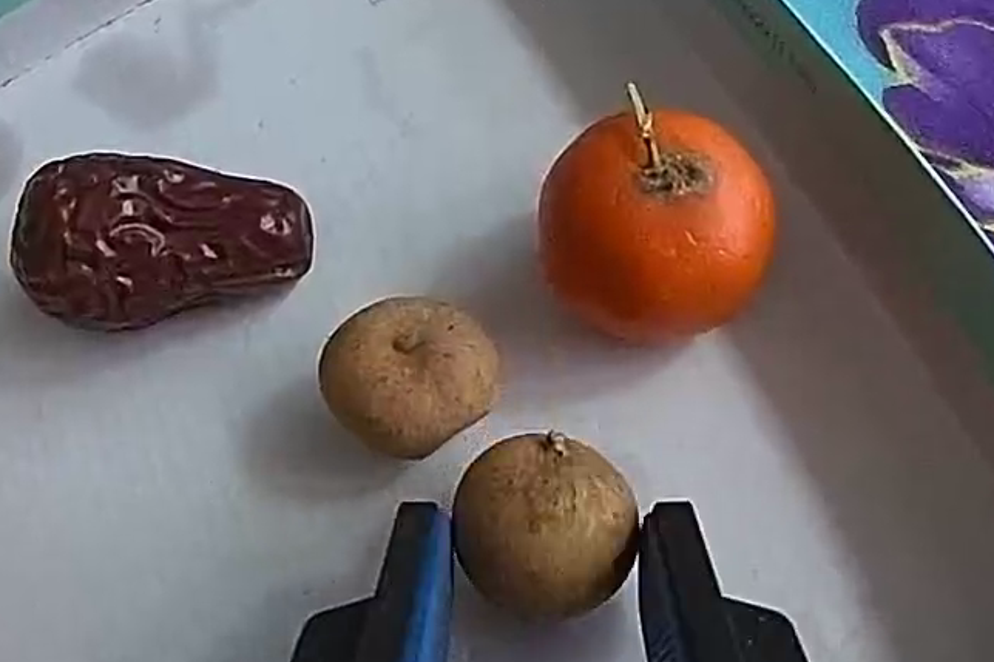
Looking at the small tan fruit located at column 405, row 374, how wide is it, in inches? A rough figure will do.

1

